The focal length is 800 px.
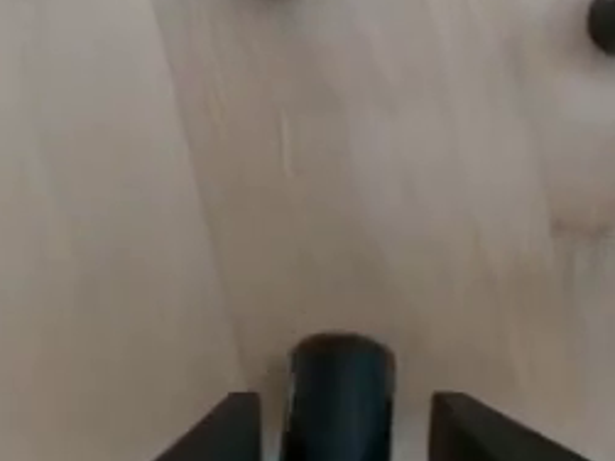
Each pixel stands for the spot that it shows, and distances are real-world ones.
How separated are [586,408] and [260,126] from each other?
64 millimetres

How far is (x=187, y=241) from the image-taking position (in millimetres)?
111

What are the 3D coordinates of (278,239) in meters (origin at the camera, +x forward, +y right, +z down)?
(0.113, -0.004, 0.001)

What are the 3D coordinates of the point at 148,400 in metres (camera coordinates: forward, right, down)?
(0.112, -0.023, 0.025)

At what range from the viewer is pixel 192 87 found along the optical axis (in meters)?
0.110

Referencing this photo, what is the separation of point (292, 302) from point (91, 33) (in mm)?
46

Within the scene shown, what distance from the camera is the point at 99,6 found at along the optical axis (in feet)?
0.353

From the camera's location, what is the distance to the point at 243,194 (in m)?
0.112

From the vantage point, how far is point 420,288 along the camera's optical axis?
116 mm

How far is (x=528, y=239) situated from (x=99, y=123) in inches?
2.48

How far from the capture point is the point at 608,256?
0.119 m

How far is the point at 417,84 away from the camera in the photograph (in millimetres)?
114

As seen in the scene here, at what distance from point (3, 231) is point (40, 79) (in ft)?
0.070

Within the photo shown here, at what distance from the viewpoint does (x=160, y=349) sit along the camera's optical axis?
0.366ft

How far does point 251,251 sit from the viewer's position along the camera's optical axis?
0.368 feet

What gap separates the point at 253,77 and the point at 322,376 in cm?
4.2

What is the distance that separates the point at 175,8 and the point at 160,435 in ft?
0.196

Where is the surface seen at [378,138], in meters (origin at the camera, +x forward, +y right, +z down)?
(0.114, 0.010, -0.013)
